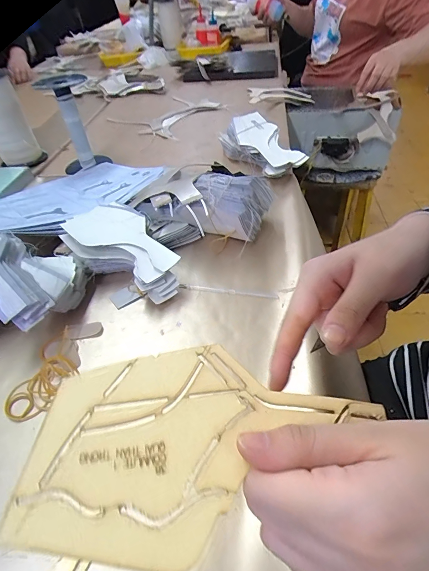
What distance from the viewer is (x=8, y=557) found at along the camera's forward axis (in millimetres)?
243

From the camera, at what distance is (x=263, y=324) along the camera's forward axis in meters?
0.38

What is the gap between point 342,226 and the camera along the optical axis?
4.045 feet

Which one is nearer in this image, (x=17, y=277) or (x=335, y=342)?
(x=335, y=342)

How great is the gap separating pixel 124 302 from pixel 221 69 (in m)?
0.96

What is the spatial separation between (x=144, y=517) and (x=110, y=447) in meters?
0.03

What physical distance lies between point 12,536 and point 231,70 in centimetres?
122.8

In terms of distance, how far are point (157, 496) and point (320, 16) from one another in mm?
1420

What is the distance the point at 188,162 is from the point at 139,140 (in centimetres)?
17.5

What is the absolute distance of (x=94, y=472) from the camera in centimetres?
13.6

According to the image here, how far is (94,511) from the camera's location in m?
0.13

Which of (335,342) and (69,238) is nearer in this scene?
(335,342)

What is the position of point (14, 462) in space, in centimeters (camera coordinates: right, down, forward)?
(-17.8, 15.7, 29.3)

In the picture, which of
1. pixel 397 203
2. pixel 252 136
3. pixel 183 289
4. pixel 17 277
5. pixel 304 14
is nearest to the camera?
pixel 17 277

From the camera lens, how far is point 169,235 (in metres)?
0.47

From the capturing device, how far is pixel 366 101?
87.2cm

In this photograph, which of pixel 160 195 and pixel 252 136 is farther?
pixel 252 136

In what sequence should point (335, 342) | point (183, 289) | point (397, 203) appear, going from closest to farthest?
point (335, 342) → point (183, 289) → point (397, 203)

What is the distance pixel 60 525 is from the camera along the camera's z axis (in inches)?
4.89

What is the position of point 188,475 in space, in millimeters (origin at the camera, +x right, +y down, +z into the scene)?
(-11, 79, 138)

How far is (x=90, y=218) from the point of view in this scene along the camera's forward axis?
1.515ft

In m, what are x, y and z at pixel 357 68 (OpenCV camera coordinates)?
(0.468, -0.712, 1.085)

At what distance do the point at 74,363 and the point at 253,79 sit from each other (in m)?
1.01
